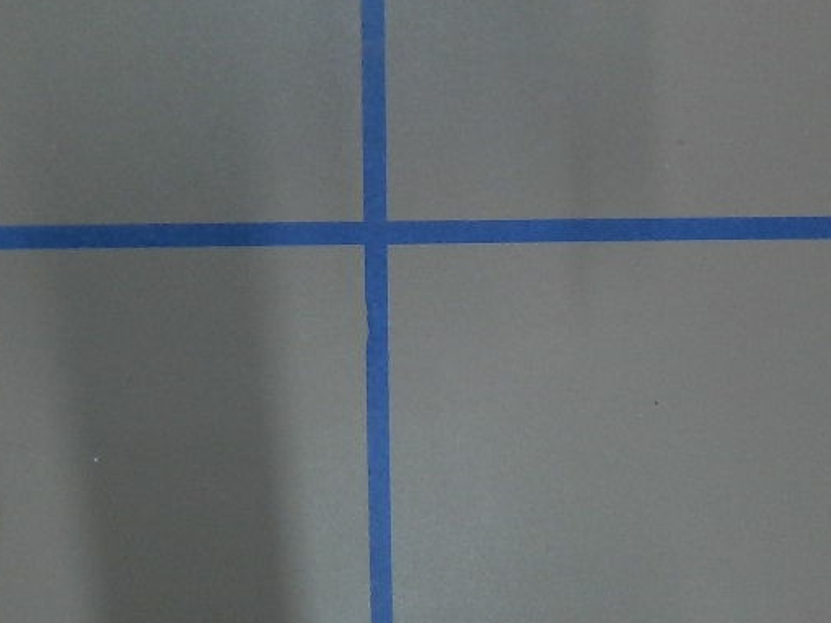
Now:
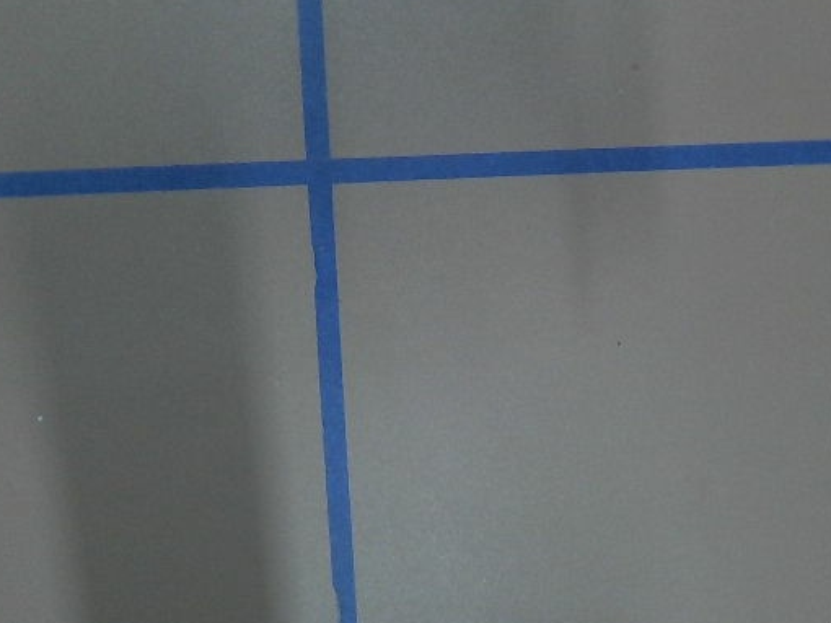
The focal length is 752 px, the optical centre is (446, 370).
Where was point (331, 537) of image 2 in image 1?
[371, 581]
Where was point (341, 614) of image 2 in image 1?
out of view
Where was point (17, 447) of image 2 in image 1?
[72, 486]
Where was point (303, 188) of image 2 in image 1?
[360, 247]
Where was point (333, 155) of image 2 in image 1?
[389, 218]
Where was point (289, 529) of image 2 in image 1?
[331, 572]
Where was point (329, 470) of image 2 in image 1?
[373, 517]
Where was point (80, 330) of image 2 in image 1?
[139, 376]
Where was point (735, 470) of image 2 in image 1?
[761, 527]
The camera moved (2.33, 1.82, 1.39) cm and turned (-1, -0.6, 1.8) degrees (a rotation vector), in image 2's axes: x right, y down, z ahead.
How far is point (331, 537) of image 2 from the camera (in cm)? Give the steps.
In image 1: (371, 581)
Lens distortion: small
With the camera's turn undone = (371, 581) rotated by (1, 0.6, -1.8) degrees = (386, 569)
Shift in x = 386 − 331 = 55 px
Pixels from centre = 386 − 446 = -60 px
Depth = (focal length × move right − pixels from centre × move ahead) ÷ shift = (752 × 2.33 − (-60) × 1.39) ÷ 55 = (1752.16 − (-83.4)) ÷ 55 = 1835.56 ÷ 55 = 33.4 cm
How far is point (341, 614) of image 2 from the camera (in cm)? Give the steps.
In image 1: out of view, so can't triangulate
Depth ≈ 34.3 cm
